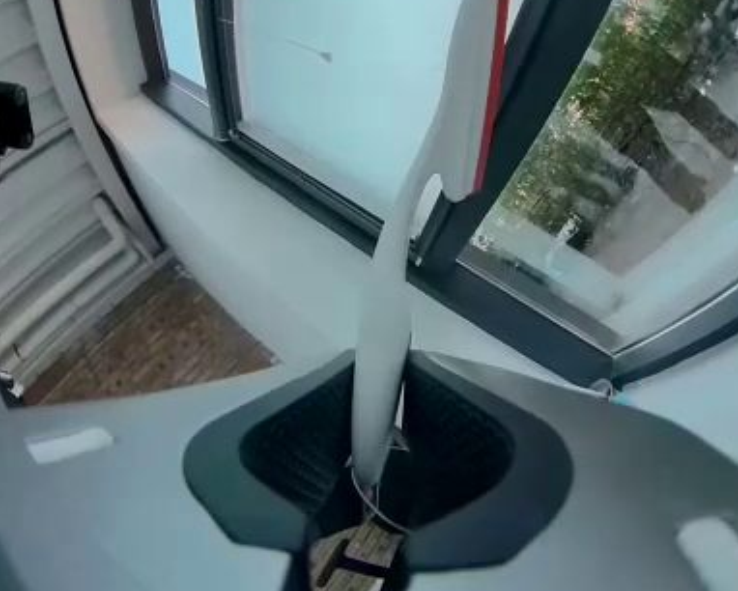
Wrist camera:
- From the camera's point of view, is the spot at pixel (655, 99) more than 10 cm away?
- Yes.
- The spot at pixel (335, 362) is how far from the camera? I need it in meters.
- ~0.105 m.
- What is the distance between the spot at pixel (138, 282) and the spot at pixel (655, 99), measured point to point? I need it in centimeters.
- ~276.0 cm.
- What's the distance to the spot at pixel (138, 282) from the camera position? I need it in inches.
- ~75.9 in.
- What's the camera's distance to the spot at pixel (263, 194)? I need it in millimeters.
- ~869 mm.
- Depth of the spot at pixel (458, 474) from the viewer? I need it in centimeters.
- ~8.7 cm.
